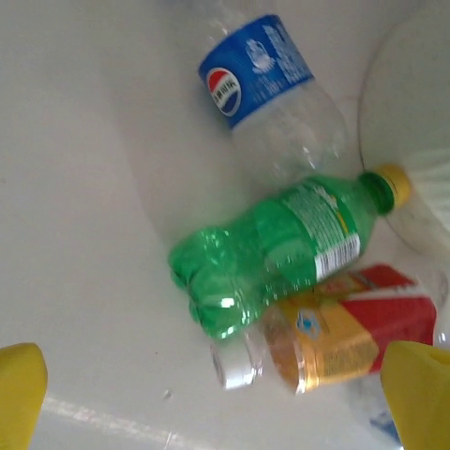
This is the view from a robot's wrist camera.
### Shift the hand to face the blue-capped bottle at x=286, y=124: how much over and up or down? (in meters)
Right by 0.040 m and up by 0.035 m

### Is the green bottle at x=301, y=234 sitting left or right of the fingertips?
Right

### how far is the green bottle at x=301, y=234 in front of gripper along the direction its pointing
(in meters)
0.106 m

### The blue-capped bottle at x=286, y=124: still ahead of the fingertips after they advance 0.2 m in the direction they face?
No

